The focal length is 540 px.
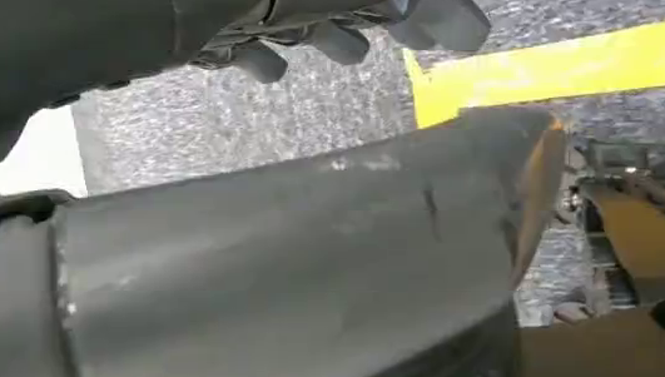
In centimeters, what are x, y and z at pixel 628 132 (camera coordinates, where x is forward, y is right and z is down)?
(61.4, 34.6, -6.6)

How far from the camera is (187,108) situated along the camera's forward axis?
117.9cm

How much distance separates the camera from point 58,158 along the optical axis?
1.501 metres

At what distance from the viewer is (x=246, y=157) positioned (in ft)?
3.562

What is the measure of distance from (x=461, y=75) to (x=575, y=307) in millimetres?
349

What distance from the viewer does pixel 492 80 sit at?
717 mm

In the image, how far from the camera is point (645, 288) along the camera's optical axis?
28.8 cm

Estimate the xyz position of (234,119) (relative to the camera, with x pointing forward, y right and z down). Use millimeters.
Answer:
(1084, -196, -139)

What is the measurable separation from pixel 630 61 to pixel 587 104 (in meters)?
0.067

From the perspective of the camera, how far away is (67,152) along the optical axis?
1519mm

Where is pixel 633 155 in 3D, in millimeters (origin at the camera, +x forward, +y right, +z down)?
(601, 344, -37)

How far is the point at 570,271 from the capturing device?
0.705 metres

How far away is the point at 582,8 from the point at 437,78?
0.708 ft

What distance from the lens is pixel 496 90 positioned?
2.351 feet

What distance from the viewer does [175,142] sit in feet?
4.029
